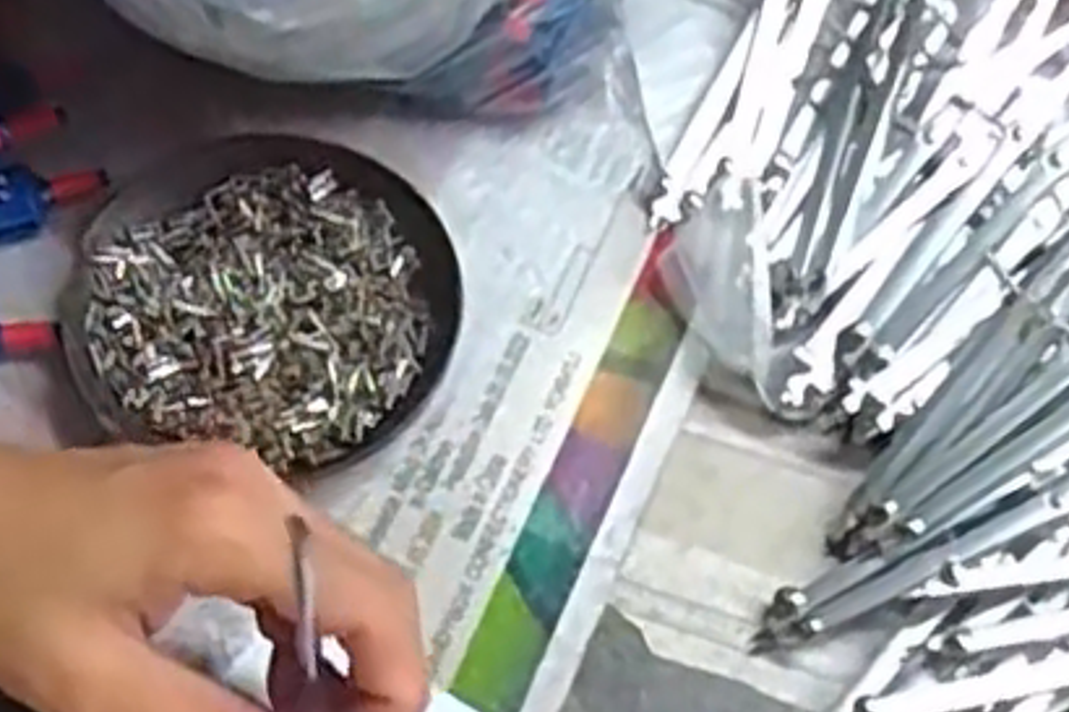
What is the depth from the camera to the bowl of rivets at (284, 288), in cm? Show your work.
Edge pixels: (59, 309), (461, 309)
Actual span across the line of sight ≈ 12.5 cm
Span in pixels = 461 − 59 = 402 px
Focal length ≈ 1470 px
Depth = focal length × actual span ÷ span in pixels = 1470 × 12.5 ÷ 402 = 45.7 cm
